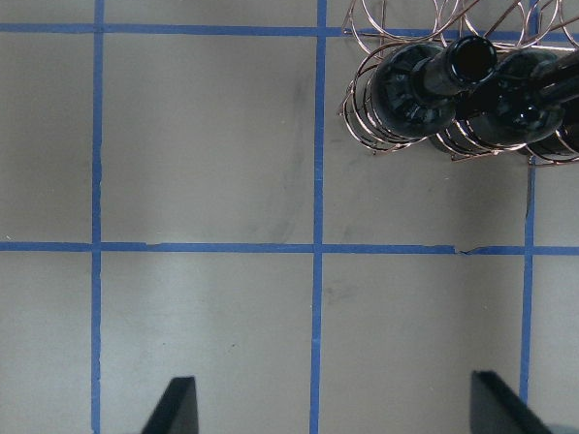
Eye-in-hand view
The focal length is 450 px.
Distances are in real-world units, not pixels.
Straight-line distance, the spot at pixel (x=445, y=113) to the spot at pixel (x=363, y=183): 7 inches.
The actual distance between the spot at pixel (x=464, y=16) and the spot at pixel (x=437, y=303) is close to 12 inches.
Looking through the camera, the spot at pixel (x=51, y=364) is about 20 inches away.
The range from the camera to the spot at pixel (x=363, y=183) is 19 inches.
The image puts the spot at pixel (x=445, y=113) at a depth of 13 inches.
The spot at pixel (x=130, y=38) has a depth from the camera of 19 inches.
